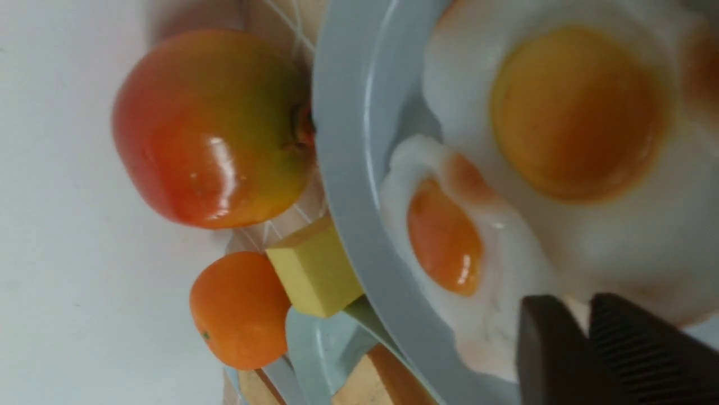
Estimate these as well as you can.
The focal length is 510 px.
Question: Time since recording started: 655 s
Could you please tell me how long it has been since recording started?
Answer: 655 seconds

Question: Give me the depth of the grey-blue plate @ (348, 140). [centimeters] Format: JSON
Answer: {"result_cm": 18}

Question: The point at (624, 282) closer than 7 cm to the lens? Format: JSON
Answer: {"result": false}

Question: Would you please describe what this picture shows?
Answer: Two fried eggs, which look like toy food, sit on a grey-blue plate beside a red and green fruit, a smaller orange fruit, a yellow block and part of another plate, with dark gripper fingers at the edge.

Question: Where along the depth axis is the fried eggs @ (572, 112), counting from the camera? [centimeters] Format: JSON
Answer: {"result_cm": 10}

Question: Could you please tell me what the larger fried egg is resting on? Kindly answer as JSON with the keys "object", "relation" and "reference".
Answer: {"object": "larger fried egg", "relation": "on", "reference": "grey-blue plate"}

